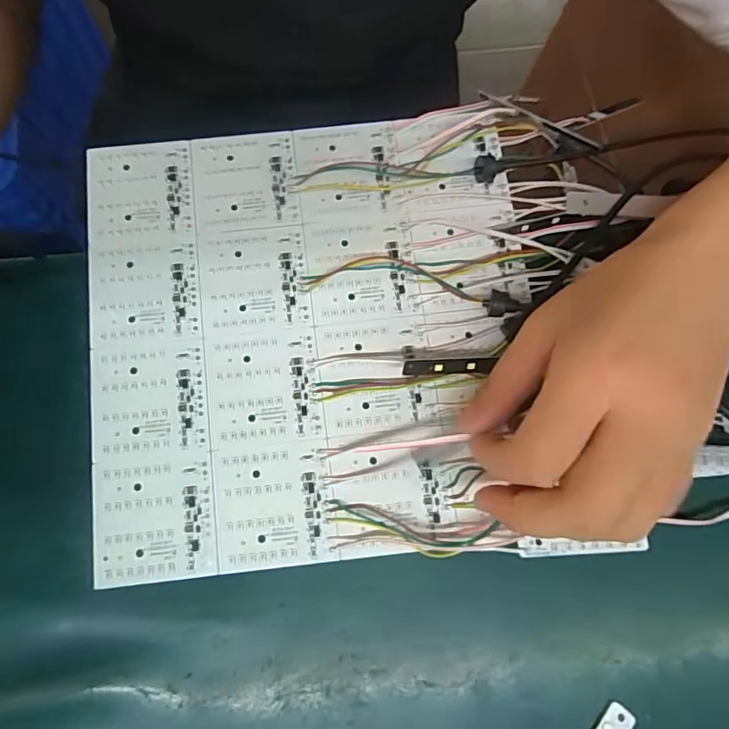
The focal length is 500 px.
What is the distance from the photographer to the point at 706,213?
211 millimetres

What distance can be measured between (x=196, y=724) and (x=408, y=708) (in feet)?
0.31

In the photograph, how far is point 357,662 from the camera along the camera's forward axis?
8.96 inches

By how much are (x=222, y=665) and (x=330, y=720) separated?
5.3 cm

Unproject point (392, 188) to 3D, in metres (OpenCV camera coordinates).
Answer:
(0.014, -0.097, 0.274)

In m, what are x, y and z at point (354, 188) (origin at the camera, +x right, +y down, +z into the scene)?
(-0.007, -0.097, 0.272)

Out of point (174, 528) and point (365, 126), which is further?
point (365, 126)

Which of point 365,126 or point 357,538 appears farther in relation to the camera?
point 365,126

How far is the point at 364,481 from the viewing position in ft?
0.80

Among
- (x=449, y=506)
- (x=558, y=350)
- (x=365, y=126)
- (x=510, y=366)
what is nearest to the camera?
(x=558, y=350)

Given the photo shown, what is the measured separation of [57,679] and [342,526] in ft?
0.48

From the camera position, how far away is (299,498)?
0.781ft

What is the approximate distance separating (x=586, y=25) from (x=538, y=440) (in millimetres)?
720

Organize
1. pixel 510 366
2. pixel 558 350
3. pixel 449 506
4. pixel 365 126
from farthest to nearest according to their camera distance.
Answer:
pixel 365 126, pixel 449 506, pixel 510 366, pixel 558 350

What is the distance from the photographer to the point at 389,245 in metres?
0.27

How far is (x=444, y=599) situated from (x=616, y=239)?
0.20 metres

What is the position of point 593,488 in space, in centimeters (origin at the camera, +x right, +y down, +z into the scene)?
(7.7, 4.2, 18.0)

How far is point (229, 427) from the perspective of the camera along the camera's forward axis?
0.789 feet

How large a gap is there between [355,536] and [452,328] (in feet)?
0.38

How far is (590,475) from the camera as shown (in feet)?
0.59

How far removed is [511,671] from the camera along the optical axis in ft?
0.77

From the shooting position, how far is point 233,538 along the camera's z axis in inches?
9.10
